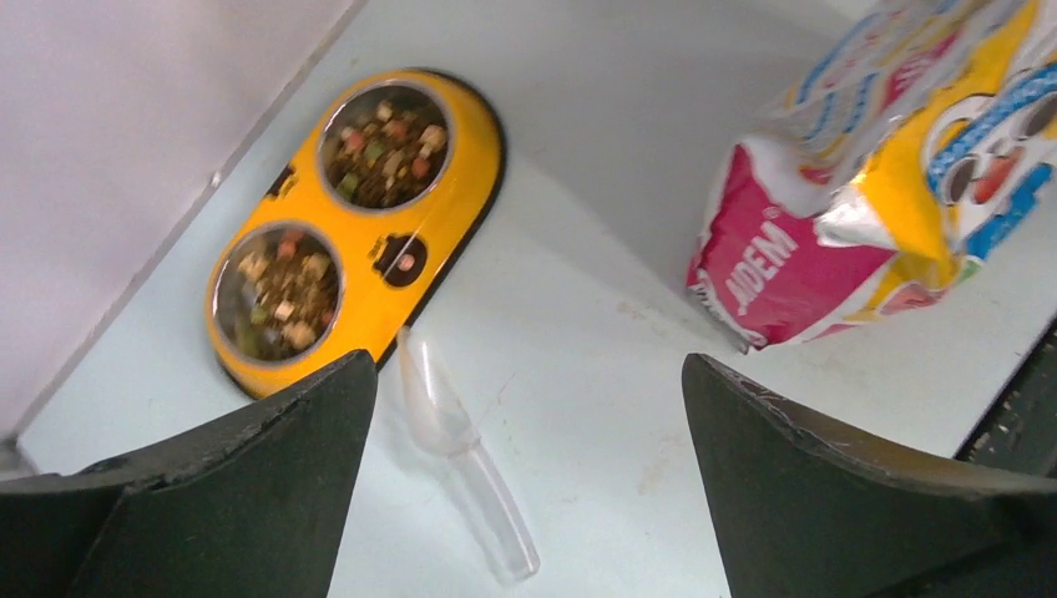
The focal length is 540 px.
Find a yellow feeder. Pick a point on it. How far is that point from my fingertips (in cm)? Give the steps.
Where the fingertips would meet: at (523, 363), depth ≈ 14.9 cm
Yellow feeder: at (350, 237), depth ≈ 49.0 cm
Forward = object depth − fingertip depth = 49.0 − 14.9 = 34.1 cm
Right of the fingertips ≈ -16.3 cm
Down from the fingertips ≈ -7.5 cm
Distance = √(forward² + right² + down²) = √(34.1² + (-16.3)² + (-7.5)²) = 38.5 cm
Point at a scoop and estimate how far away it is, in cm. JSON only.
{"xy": [445, 432], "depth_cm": 48.3}
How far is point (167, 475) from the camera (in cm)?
6.8
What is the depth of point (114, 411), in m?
0.56
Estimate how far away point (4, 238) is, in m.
0.48
